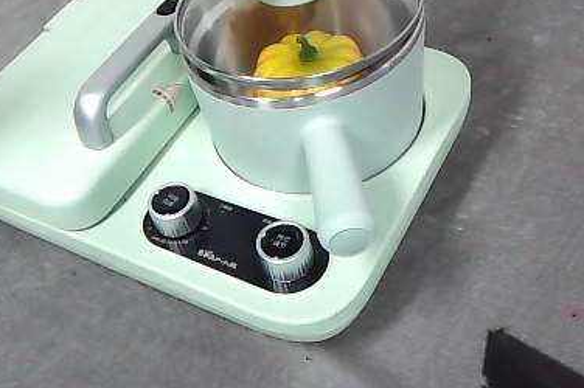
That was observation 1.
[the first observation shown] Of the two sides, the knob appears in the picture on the left.
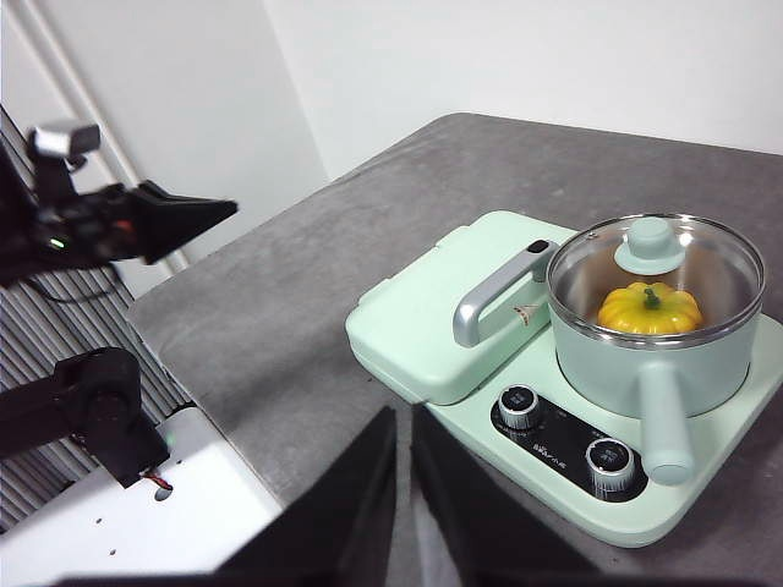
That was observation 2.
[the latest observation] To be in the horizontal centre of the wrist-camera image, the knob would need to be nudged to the left.
